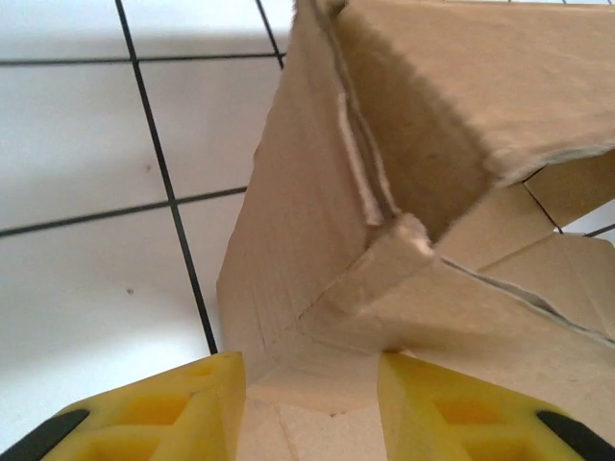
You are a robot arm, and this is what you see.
Operator: How close are the fingertips to the brown corrugated cardboard box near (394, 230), distance-wise? Report lengths in m. Round it. Use a full sentence.
Robot: The distance from the fingertips to the brown corrugated cardboard box is 0.05 m.
